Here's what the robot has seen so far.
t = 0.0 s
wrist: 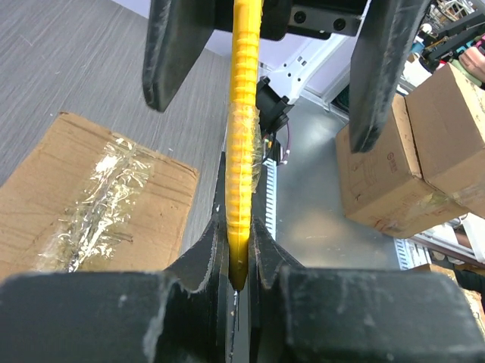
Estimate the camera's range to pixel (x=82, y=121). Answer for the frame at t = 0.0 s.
29 centimetres
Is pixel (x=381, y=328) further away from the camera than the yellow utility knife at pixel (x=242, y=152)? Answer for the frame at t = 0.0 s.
nope
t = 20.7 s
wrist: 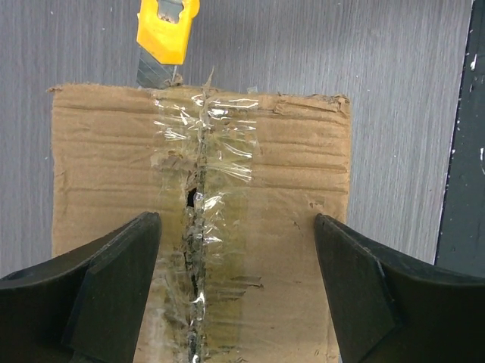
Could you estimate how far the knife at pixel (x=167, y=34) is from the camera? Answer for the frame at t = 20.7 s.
13 centimetres
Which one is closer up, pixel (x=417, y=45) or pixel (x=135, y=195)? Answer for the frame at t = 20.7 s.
pixel (x=135, y=195)
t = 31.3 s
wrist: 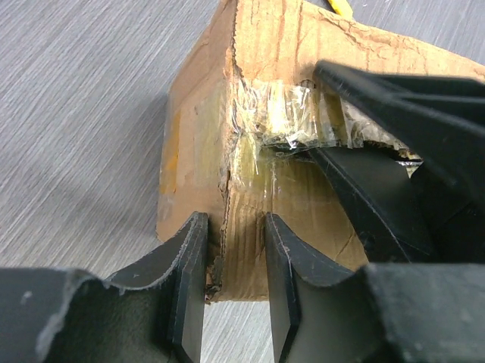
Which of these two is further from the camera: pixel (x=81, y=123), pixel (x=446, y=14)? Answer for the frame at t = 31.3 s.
pixel (x=446, y=14)
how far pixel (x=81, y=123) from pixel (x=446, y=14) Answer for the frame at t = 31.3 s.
58 centimetres
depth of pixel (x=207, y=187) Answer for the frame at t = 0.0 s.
54 centimetres
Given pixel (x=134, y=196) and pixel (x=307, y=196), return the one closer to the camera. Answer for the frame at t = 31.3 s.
pixel (x=307, y=196)
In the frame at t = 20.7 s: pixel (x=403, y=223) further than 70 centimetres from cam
nope
